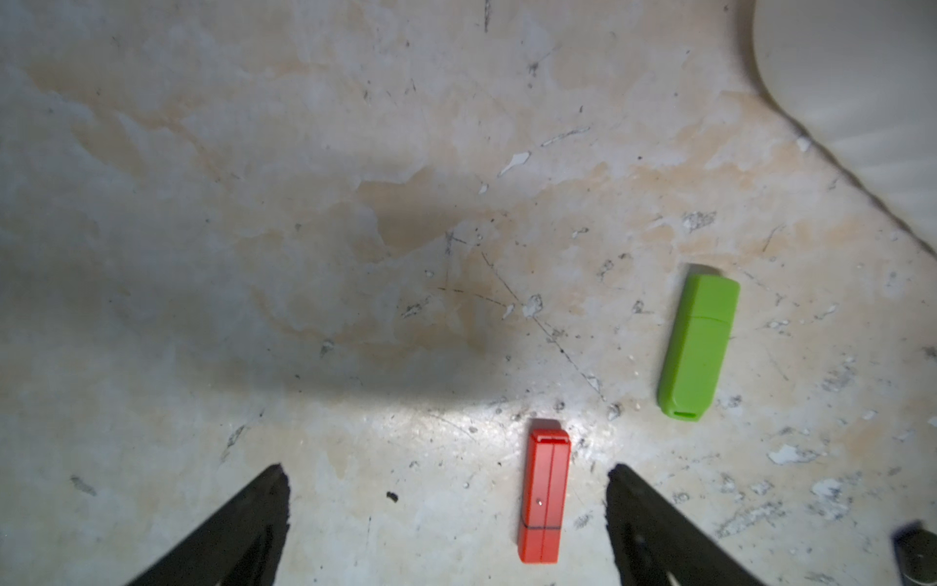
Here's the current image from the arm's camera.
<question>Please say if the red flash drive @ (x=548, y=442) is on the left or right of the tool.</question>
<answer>right</answer>
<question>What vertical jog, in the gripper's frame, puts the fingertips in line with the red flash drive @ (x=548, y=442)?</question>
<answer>down by 2.7 cm</answer>
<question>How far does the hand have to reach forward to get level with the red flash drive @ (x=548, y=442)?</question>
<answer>3.4 cm</answer>
